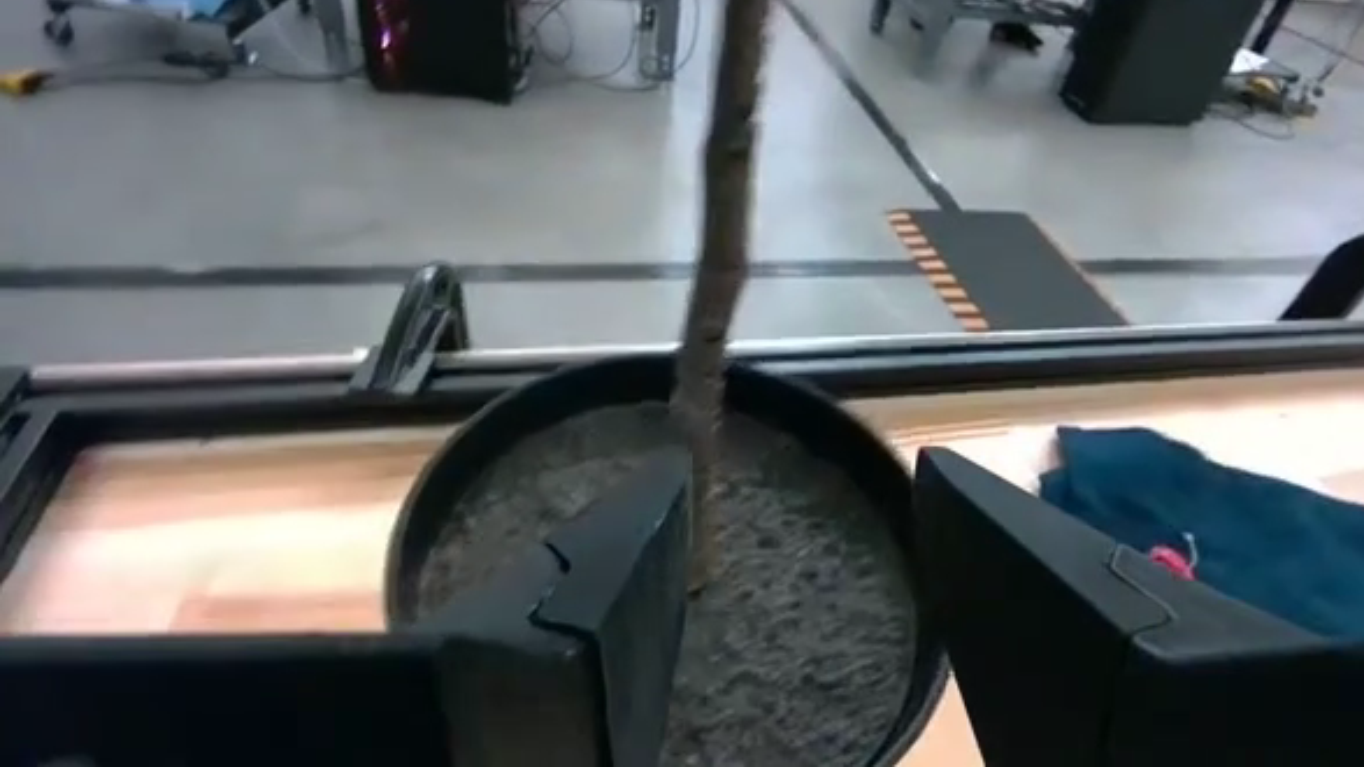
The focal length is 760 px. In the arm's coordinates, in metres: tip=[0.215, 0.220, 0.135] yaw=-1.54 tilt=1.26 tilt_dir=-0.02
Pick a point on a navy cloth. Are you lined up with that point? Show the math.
Navy cloth: pixel (1360, 572)
Where the gripper would land if lowered vertically: (748, 718)
Offset right in the image ≈ 0.266 m
Offset up in the image ≈ 0.112 m
Image right, in the arm's axes = (cos(yaw), sin(yaw)) = (cos(-1.54), sin(-1.54)) = (0.031, -1.000)
Image up, in the arm's axes = (-sin(yaw), cos(yaw)) = (1.000, 0.031)
Move = offset right × image right + offset up × image up = 0.266 × (0.031, -1.000) + 0.112 × (1.000, 0.031) = (0.120, -0.263) m
New position = tip + move = (0.215, 0.220) + (0.120, -0.263) = (0.335, -0.043) m
Length of the move = √(0.120² + (-0.263)²) = 0.289 m
Lined up (within 0.02 m)? 0.289 ≥ 0.02, so no
